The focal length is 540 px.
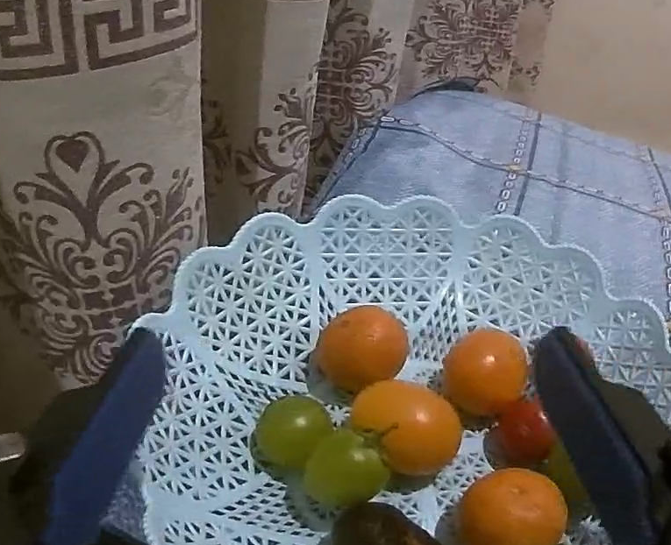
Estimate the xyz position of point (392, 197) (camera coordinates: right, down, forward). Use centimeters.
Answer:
(3.7, -4.9, 35.0)

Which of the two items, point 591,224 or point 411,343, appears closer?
point 411,343

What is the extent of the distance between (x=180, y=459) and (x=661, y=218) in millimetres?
375

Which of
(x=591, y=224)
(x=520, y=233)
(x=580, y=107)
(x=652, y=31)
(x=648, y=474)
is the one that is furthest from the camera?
(x=580, y=107)

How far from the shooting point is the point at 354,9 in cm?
38.0

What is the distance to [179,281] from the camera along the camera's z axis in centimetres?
20.7

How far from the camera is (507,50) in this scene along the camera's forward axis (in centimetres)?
67.5

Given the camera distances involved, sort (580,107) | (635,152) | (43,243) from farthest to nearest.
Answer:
(580,107), (635,152), (43,243)

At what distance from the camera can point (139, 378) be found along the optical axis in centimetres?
10.4

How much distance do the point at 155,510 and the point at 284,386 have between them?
0.327 feet

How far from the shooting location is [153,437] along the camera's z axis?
0.168m

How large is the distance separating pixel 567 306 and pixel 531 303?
1.9 cm

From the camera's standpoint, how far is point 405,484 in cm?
20.2

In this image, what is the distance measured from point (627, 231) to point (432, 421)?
0.244 metres

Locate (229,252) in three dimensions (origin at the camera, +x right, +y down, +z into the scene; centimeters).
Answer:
(-4.5, -0.8, 22.9)

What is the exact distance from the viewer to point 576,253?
239 millimetres

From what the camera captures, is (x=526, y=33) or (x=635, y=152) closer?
(x=635, y=152)

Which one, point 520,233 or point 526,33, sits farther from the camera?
point 526,33

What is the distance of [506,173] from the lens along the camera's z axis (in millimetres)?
393

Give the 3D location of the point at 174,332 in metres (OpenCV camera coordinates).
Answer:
(-0.062, 0.024, 0.201)

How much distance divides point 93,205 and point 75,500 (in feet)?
0.410

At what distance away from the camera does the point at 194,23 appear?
6.71 inches

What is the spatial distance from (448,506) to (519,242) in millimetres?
130
